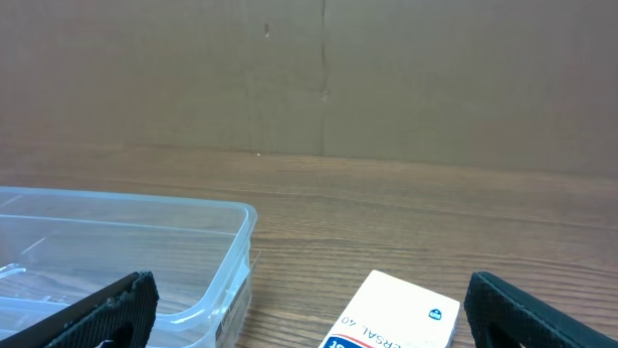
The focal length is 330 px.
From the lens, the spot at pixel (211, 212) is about 30.9 cm away.
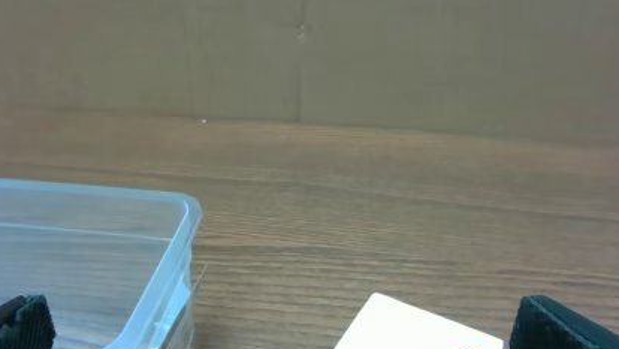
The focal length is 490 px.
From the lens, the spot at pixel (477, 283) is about 38.2 cm away.
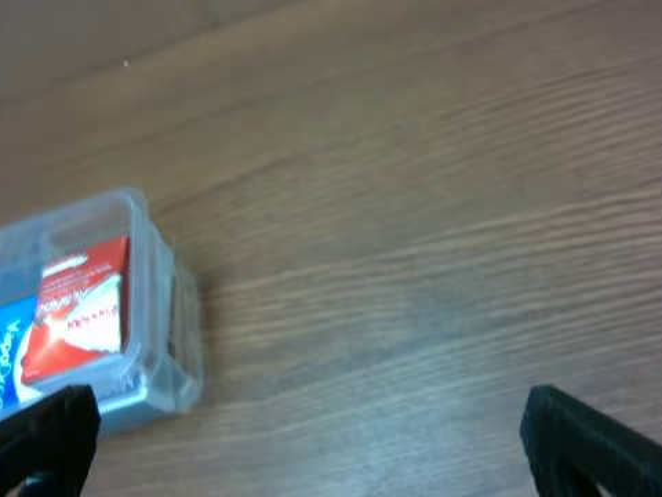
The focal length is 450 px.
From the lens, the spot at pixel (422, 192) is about 35.7 cm away.
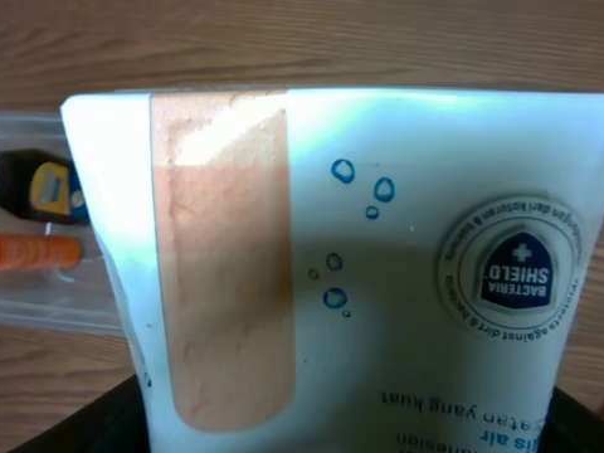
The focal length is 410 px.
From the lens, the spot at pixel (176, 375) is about 7.2 cm away.
